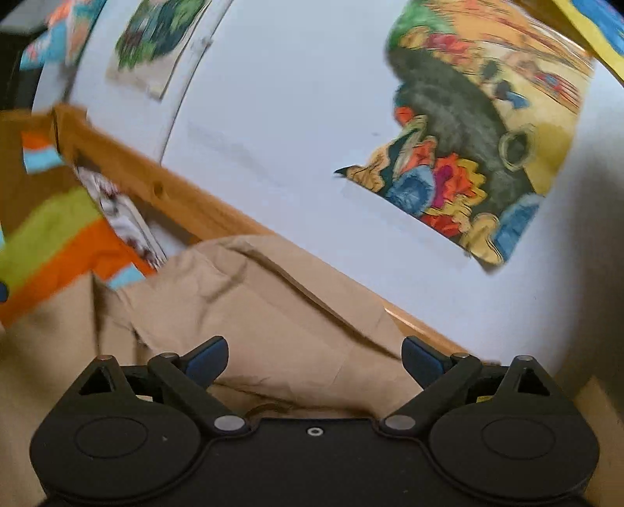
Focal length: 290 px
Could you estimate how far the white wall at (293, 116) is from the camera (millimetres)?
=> 342mm.
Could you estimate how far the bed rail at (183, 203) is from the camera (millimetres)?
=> 349mm.
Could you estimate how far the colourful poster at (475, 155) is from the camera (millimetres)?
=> 284mm.
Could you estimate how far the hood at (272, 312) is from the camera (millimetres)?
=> 271mm.
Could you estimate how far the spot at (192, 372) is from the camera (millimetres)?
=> 98mm.
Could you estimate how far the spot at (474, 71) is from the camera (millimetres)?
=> 247mm.
